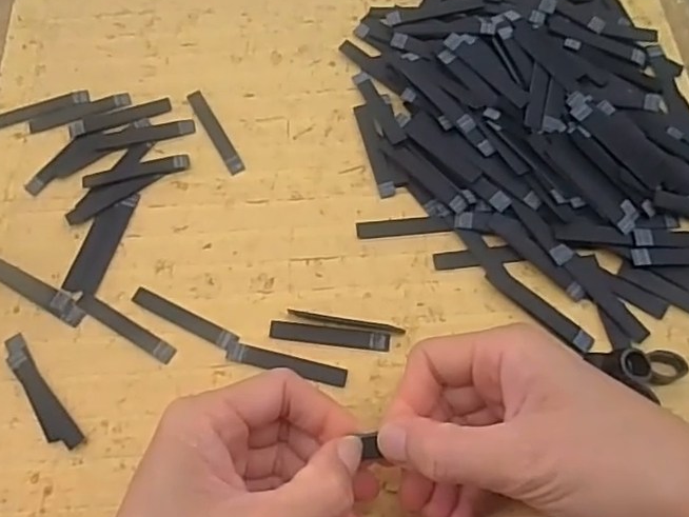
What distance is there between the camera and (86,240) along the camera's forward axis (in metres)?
0.35

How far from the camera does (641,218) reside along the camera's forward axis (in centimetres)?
34.5

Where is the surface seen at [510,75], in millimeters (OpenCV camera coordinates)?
(95, -105, 363)

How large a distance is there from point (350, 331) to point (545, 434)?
0.391 ft

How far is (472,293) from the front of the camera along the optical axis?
336 mm

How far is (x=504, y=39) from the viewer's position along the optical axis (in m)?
0.37

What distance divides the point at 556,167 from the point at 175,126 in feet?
0.72

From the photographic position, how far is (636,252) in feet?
1.09

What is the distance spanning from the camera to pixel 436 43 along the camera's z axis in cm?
37.6

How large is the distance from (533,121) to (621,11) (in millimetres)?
114

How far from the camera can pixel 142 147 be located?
37.0cm

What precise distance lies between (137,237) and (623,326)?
258 millimetres

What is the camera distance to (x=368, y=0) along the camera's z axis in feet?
1.34

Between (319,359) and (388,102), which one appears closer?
(319,359)

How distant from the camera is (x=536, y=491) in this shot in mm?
230

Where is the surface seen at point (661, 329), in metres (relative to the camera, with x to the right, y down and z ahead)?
(0.158, 0.035, 0.327)

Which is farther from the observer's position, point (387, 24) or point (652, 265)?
point (387, 24)

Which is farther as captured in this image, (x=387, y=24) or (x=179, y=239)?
(x=387, y=24)

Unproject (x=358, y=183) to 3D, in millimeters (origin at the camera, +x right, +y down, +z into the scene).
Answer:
(8, -42, 360)

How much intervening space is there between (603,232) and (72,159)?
0.30 meters

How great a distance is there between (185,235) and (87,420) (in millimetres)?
105
